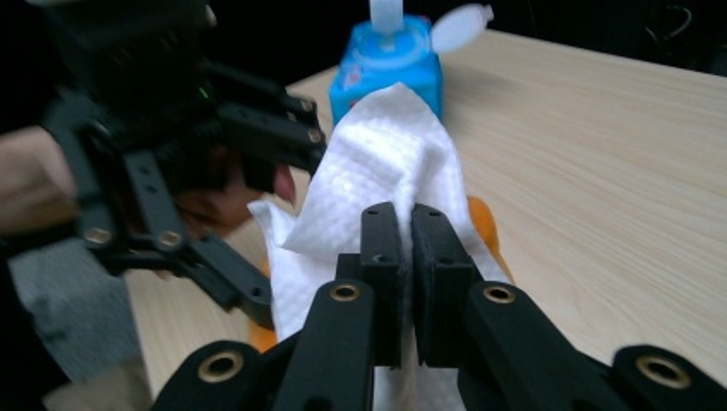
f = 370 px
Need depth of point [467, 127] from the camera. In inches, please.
15.8 in.
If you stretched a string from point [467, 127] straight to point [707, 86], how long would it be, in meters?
Approximately 0.251 m.
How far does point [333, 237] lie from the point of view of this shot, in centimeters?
Maybe 11.9 cm.
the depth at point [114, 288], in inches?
Close to 47.4 in.
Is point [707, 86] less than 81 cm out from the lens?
Yes.
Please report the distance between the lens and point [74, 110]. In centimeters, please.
About 15.0 cm.
